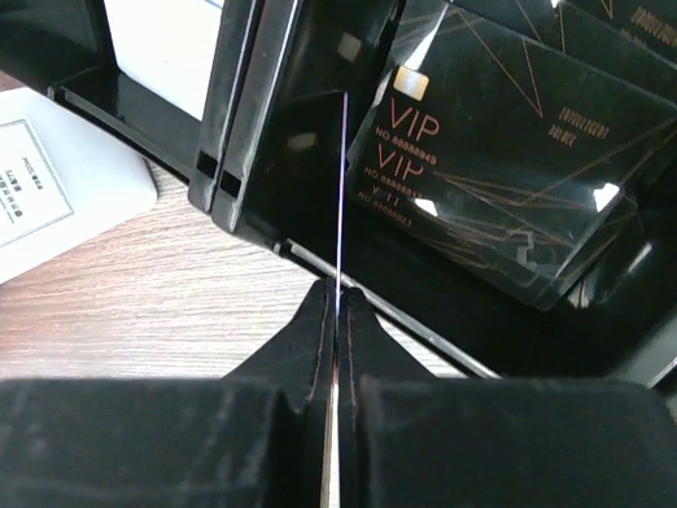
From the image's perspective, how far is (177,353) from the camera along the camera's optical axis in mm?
349

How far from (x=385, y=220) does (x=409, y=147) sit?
3.5 centimetres

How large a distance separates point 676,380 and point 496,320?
0.265 ft

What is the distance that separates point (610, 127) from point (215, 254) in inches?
8.06

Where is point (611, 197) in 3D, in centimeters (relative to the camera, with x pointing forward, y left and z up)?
(15.7, -8.6, 1.8)

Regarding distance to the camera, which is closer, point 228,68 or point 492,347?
point 228,68

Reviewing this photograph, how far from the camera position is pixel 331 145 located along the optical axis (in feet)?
0.57

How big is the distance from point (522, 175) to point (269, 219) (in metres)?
0.09

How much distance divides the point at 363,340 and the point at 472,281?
110 millimetres

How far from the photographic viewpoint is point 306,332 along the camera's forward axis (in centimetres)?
10.2

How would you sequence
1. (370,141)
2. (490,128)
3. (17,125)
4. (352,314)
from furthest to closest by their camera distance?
(17,125) > (370,141) > (490,128) > (352,314)

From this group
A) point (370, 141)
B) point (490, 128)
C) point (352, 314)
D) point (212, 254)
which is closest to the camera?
point (352, 314)

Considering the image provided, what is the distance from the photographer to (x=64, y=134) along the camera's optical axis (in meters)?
0.23

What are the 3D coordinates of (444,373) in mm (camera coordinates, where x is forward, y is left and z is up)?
(241, -50, -56)

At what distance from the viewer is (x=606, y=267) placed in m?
0.16

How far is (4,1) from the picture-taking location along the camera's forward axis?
0.576 ft

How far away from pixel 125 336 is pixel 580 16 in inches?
13.69

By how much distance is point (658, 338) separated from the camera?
4.19 inches

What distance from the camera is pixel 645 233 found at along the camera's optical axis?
0.14 metres

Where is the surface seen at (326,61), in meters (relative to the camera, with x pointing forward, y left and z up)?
(0.135, 0.003, 0.052)

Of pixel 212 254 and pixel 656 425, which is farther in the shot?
pixel 212 254

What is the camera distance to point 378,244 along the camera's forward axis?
19.8 cm
